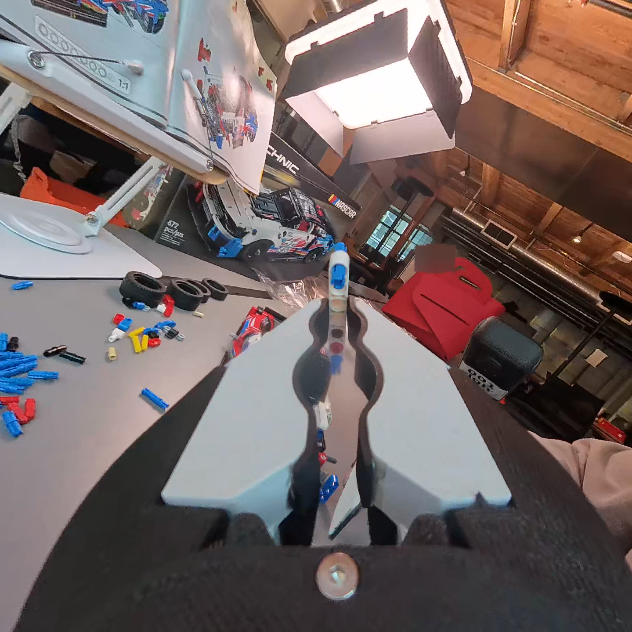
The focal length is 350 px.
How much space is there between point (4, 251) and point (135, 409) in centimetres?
21.0

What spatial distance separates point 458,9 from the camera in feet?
12.706

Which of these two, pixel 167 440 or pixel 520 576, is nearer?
pixel 520 576

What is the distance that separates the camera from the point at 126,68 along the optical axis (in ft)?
1.137

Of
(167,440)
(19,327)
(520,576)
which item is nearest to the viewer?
(520,576)

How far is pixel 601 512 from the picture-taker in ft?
1.201

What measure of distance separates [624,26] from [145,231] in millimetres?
4115

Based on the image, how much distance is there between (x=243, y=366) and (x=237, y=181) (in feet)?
1.725

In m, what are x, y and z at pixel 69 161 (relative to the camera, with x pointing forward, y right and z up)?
(2.012, -1.288, 0.800)

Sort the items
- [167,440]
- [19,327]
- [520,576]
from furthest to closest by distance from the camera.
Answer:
[19,327]
[167,440]
[520,576]

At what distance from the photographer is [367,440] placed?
73mm

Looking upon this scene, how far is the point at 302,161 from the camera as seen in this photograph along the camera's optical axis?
0.696 m

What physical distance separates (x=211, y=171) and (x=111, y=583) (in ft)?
1.658

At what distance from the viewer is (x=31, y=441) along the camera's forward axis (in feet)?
0.674

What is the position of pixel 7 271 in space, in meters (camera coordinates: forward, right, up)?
(0.325, -0.261, 0.036)

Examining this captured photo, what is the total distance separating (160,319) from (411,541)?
40.2cm

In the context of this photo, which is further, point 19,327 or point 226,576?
point 19,327

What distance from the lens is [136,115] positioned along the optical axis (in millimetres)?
356

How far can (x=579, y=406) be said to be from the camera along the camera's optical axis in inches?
148.70

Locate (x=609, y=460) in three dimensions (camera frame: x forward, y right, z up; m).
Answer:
(0.401, 0.363, -0.179)

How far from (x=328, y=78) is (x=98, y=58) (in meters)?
0.357

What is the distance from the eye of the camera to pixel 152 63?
36.3 cm
